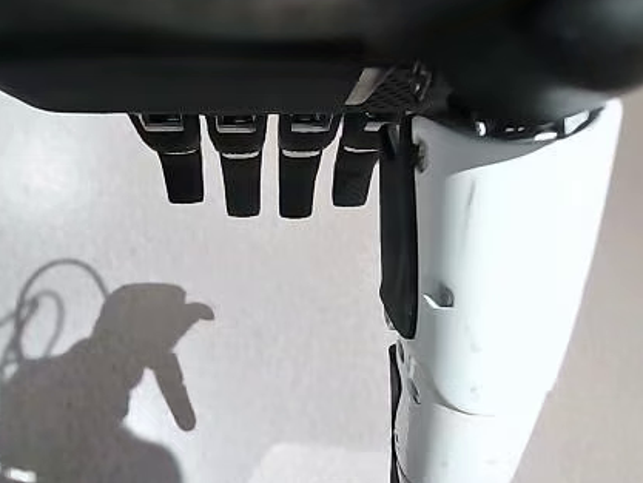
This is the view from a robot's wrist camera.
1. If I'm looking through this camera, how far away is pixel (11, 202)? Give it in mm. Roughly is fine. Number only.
535
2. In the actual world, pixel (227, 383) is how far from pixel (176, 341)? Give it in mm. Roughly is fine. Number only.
75
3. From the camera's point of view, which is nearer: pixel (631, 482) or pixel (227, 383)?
pixel (227, 383)
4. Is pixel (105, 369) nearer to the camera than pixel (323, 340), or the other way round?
pixel (105, 369)
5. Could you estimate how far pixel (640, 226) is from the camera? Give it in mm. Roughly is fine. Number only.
950
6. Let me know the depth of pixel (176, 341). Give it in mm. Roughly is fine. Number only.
554
